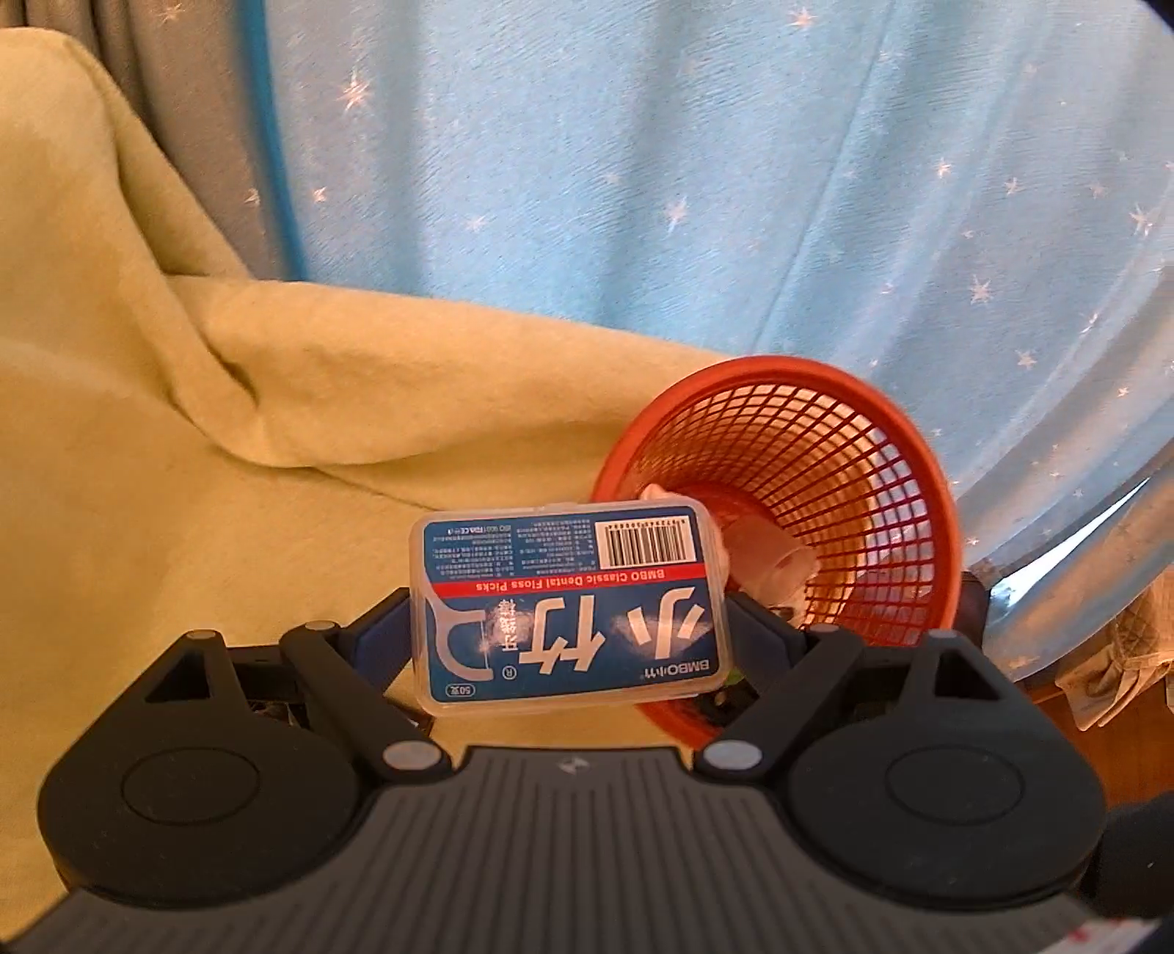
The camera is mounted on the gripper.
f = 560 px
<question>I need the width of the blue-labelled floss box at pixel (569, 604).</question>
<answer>Close to 4.6 cm.</answer>
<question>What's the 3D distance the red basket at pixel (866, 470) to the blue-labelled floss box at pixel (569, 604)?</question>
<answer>27.0 cm or so.</answer>
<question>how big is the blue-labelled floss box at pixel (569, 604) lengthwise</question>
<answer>I make the blue-labelled floss box at pixel (569, 604) about 7.5 cm.</answer>
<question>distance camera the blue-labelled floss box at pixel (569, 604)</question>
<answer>Maybe 12.6 cm.</answer>
